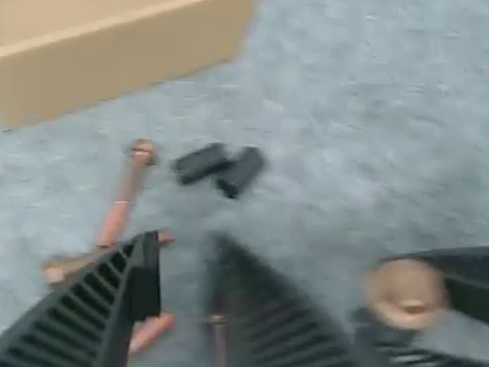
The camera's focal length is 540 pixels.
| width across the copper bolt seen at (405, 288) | 2.1 centimeters |
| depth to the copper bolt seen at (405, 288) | 14.5 centimeters |
